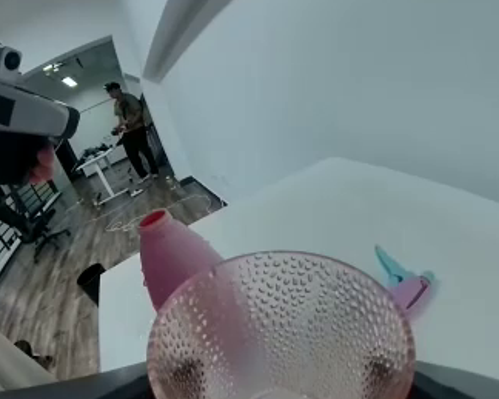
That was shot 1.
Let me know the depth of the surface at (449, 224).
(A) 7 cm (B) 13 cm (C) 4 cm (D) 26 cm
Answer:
(D)
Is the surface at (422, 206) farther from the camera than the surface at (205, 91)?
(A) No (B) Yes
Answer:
(A)
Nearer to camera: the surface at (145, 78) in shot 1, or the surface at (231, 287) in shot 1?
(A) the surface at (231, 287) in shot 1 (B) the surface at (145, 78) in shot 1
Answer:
(A)
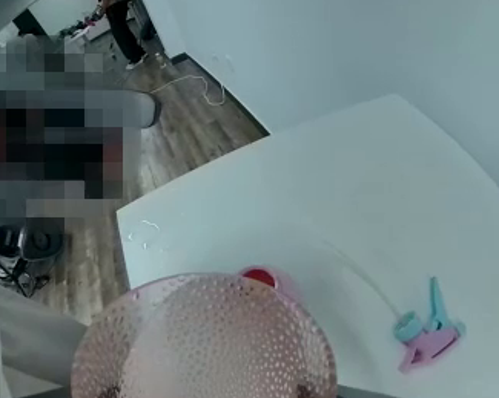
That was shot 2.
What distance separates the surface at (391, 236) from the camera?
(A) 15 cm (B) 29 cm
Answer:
(B)
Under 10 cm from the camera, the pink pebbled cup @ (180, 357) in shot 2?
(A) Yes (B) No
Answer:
(A)
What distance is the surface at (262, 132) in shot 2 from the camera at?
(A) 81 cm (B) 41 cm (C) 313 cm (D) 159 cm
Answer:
(D)
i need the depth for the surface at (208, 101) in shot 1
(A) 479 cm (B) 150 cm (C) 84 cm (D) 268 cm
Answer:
(B)
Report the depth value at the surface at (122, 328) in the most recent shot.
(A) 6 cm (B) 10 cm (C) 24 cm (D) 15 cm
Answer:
(A)
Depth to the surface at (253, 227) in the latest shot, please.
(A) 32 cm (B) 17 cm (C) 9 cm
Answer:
(A)
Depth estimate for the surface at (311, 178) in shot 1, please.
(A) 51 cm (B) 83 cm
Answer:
(A)
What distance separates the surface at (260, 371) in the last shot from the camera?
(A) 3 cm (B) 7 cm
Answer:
(B)
